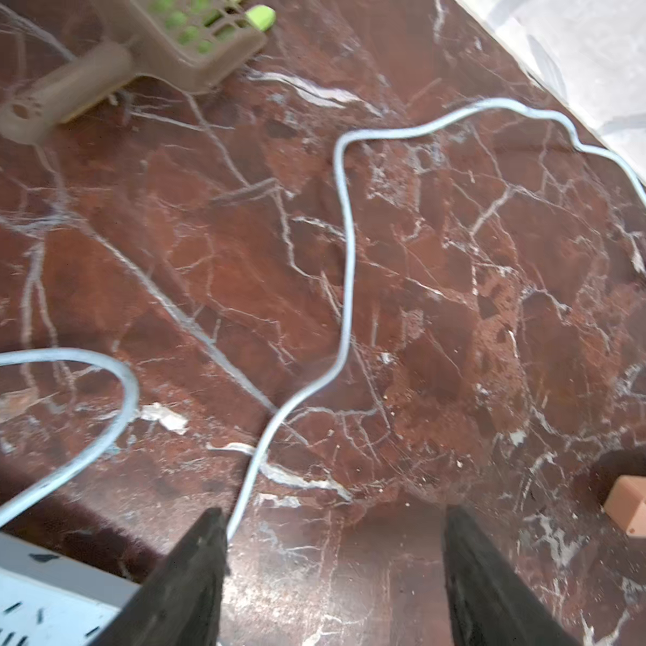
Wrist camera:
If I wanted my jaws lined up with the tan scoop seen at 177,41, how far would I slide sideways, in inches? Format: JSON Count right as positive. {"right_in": -4.0}
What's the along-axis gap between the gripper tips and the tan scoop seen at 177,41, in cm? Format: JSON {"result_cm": 22.5}
